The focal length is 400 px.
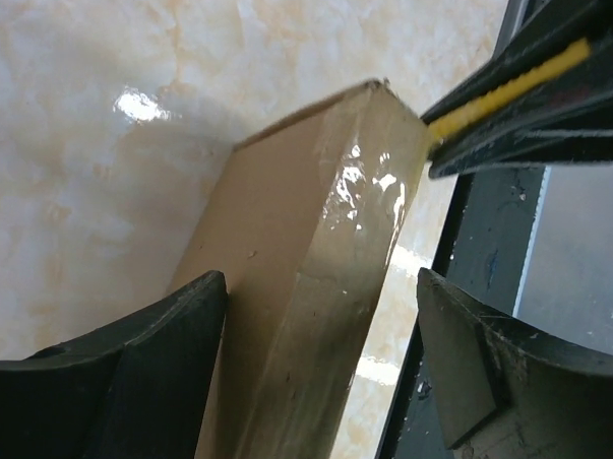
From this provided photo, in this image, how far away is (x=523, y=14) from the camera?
0.431 meters

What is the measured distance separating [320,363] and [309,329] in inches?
0.44

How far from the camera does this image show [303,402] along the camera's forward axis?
11.7 cm

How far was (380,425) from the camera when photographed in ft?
1.042

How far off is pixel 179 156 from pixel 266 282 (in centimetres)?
12.7

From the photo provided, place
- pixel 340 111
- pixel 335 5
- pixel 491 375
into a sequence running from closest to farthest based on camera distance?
pixel 491 375
pixel 340 111
pixel 335 5

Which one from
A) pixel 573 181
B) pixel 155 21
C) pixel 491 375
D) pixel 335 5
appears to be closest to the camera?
pixel 491 375

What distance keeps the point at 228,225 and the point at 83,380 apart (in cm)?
12.8

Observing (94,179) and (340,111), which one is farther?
(94,179)

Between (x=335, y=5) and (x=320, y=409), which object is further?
(x=335, y=5)

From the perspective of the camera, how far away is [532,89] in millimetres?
137

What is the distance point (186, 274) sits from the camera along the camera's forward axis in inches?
8.26

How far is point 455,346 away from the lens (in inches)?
4.10

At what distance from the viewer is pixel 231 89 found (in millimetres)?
246

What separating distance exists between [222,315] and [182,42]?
16.8 centimetres

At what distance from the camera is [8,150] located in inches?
7.32

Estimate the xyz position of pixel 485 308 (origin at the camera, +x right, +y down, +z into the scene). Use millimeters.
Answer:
(47, 21, 104)

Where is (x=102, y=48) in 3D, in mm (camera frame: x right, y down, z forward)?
(-106, -94, 206)

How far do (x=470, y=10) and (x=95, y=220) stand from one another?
0.383m

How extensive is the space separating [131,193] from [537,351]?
20.2 centimetres

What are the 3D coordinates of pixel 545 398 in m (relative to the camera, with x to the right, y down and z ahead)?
(0.038, 0.027, 0.062)

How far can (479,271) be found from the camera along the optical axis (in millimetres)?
383

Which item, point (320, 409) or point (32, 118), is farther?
point (32, 118)
